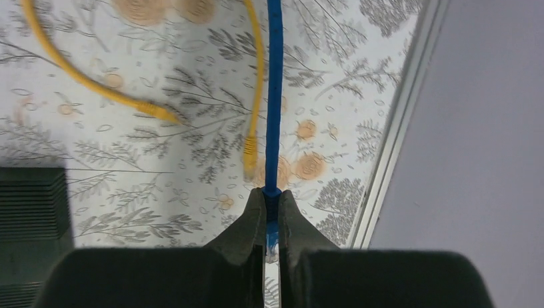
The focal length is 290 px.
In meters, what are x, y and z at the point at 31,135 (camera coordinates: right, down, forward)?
(-0.186, -0.015, 0.223)

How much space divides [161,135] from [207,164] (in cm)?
4.7

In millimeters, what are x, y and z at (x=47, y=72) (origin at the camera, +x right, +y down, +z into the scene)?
(-166, -60, 214)

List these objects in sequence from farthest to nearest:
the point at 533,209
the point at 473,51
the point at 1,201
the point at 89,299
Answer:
the point at 473,51 → the point at 533,209 → the point at 1,201 → the point at 89,299

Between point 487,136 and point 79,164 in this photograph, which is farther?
point 487,136

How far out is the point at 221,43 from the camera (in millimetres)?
240

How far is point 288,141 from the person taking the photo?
282 mm

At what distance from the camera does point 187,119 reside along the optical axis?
0.250m

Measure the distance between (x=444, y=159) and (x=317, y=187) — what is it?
0.138m

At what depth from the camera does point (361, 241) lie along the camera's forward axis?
1.138 ft

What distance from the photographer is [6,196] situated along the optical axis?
0.207 m

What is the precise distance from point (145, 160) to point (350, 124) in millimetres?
198

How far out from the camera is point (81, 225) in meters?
0.252

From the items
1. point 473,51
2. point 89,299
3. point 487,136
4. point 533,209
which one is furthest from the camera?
point 473,51

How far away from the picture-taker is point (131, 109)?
0.236 m

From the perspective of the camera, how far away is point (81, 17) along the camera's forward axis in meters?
0.210

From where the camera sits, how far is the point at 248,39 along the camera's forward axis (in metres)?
0.244

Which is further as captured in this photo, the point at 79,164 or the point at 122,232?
the point at 122,232

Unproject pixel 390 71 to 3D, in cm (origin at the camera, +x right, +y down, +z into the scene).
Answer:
(11.9, -8.3, 28.9)

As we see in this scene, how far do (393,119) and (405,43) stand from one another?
7.6 cm

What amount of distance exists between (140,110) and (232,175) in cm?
9.8

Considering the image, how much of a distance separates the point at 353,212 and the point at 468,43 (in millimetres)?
213

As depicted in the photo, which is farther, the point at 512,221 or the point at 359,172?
the point at 359,172
